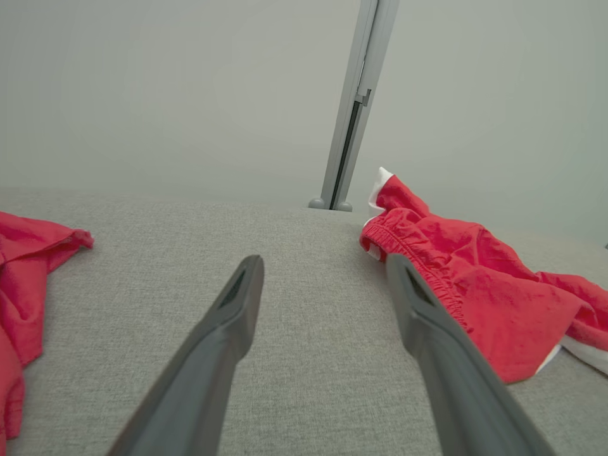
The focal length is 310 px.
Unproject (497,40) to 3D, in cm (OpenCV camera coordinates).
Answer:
(40.8, -39.8, 62.3)

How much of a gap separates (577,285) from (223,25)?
2.176 ft

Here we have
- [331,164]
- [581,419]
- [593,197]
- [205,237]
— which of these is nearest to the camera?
[581,419]

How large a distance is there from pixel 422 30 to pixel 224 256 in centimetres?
61.0

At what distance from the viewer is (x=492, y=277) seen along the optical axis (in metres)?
0.243

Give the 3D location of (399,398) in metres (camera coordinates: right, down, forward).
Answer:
(0.063, 0.113, 0.196)

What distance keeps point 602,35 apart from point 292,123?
0.727m

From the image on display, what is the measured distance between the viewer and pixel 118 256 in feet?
0.905

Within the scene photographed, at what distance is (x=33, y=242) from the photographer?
0.826 feet

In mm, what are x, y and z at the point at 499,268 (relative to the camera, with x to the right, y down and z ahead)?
(191, 40, 285)

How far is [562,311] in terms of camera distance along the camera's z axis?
22.9 cm

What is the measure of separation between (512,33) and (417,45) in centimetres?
21.0

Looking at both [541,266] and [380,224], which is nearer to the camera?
[380,224]

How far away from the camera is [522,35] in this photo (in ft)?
2.033

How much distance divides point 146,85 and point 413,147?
57.4cm

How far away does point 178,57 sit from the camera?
59.8cm

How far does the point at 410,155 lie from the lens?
2.423 ft

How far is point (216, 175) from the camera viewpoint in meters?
0.718

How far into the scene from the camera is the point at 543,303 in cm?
23.5

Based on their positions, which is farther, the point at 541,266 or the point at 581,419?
the point at 541,266

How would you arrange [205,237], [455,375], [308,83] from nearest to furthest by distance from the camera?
[455,375]
[205,237]
[308,83]

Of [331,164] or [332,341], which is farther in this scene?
[331,164]

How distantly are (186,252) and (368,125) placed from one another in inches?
21.20
